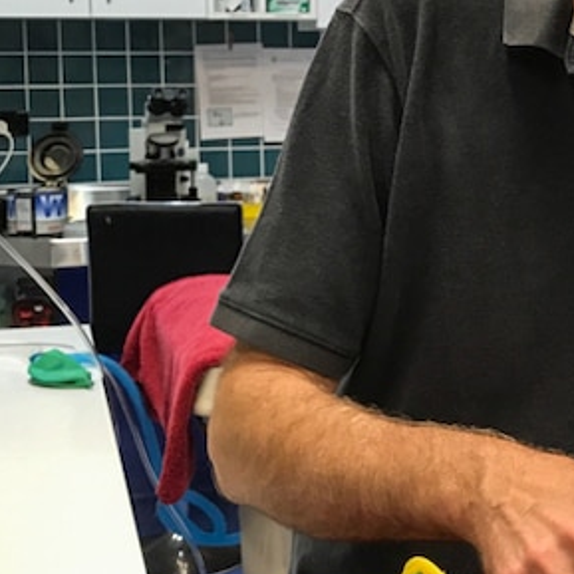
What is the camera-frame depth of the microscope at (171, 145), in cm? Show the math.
Edge pixels: (171, 89), (171, 201)
Physical span parallel to the image plane ≈ 35.0 cm
Span in pixels = 201 − 89 = 112 px
Focal length ≈ 1360 px
Distance = focal length × physical span ÷ span in pixels = 1360 × 35.0 ÷ 112 = 425.0 cm
